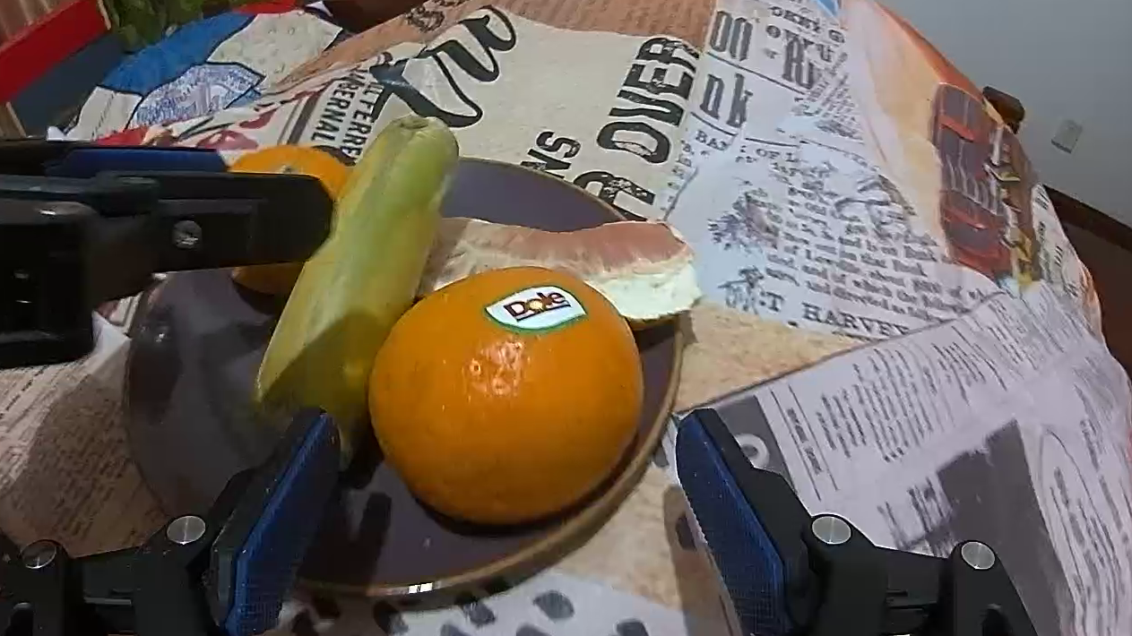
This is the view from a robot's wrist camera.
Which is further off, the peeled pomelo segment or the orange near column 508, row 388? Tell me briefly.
The peeled pomelo segment is the farther one.
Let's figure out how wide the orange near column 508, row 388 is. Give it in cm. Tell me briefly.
Looks like 6.4 cm.
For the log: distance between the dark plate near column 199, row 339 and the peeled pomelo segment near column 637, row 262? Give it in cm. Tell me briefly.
It's about 16.2 cm.
